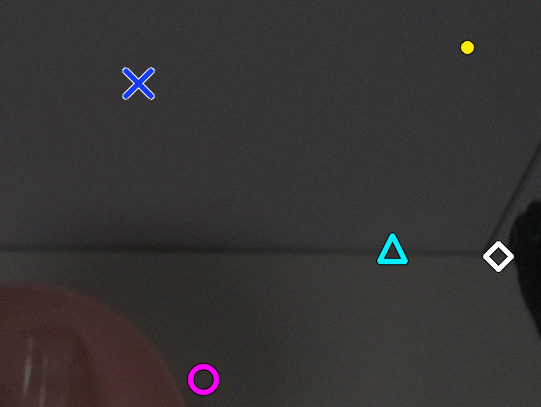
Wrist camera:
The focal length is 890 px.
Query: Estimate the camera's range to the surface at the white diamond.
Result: about 483 mm
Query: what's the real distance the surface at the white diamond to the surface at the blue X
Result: about 221 mm
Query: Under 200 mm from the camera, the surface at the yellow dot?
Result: no
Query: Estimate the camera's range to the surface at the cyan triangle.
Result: about 474 mm
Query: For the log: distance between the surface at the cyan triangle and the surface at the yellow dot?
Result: about 142 mm
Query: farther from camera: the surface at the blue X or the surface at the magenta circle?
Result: the surface at the magenta circle
